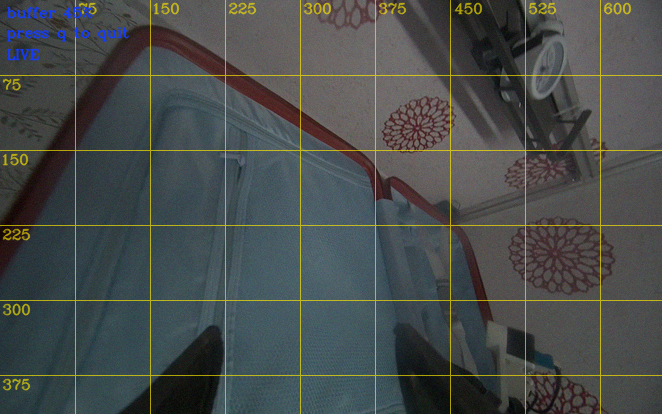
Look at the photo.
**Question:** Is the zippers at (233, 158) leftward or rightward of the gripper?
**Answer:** left

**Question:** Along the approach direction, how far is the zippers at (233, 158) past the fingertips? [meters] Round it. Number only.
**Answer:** 0.17

